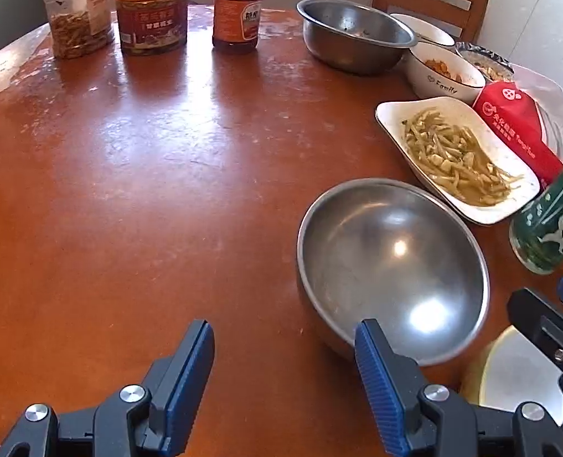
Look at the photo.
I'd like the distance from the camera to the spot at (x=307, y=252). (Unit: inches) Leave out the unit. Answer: 7.0
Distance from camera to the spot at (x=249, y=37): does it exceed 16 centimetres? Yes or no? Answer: Yes
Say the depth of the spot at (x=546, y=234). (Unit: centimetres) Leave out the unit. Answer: 23.2
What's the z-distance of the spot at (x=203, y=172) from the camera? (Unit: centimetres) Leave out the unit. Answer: 27.4
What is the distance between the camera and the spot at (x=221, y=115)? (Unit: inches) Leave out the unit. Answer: 12.6
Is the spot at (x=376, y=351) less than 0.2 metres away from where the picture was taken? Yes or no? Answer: Yes
